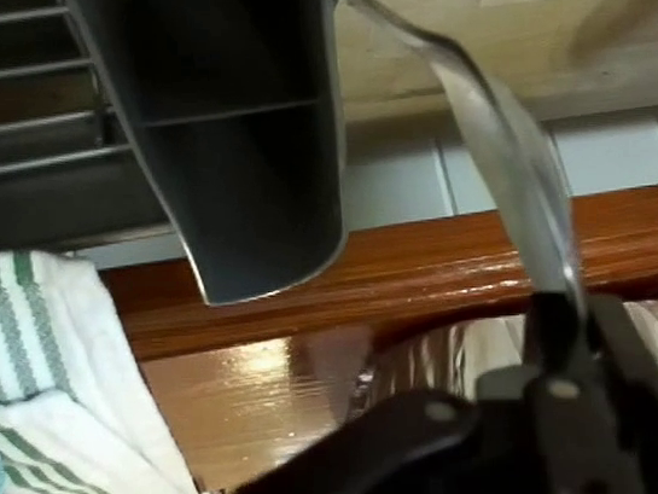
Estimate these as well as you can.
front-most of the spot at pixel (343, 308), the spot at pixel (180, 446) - The spot at pixel (343, 308)
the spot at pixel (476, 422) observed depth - 5 inches
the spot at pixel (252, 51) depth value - 9 inches
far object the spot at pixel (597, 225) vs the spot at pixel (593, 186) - The spot at pixel (593, 186)
